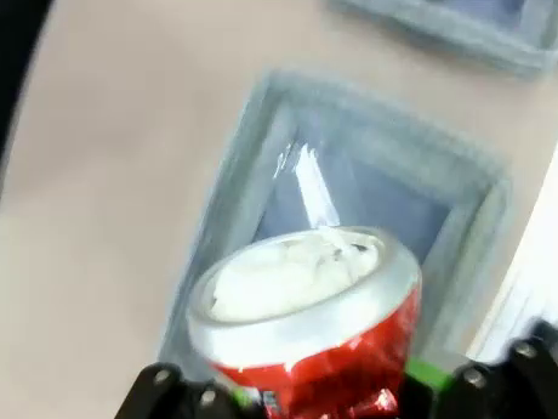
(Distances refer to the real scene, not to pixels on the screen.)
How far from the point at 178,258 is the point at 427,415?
14.81 inches

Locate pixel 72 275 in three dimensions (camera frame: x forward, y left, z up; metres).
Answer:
(0.483, 0.247, -0.078)

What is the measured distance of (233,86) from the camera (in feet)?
1.384

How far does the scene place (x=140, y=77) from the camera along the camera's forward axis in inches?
17.38

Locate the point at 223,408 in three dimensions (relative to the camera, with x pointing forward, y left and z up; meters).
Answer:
(0.095, 0.013, -0.047)

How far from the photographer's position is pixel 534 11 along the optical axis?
34.4 centimetres

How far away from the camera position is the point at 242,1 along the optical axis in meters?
0.412

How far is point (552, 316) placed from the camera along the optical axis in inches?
19.69

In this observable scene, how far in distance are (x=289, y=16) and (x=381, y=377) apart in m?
0.381

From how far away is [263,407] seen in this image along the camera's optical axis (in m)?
0.101

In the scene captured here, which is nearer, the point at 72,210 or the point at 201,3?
the point at 201,3

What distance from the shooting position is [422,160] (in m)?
0.367

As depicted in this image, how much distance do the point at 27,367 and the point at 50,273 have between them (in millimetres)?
159

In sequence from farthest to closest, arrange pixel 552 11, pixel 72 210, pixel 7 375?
pixel 7 375 > pixel 72 210 > pixel 552 11

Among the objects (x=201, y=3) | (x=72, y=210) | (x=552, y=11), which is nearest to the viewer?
(x=552, y=11)

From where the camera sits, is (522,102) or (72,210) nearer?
(522,102)

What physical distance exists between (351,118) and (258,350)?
30.6 cm

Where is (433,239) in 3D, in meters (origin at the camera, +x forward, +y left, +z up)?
(0.387, -0.142, -0.028)

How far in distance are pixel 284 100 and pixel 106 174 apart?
21.8 cm

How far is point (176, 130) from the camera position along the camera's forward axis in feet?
1.436

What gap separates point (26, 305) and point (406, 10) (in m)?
0.567

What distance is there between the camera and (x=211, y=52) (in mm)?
423

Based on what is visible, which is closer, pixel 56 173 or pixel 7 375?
pixel 56 173
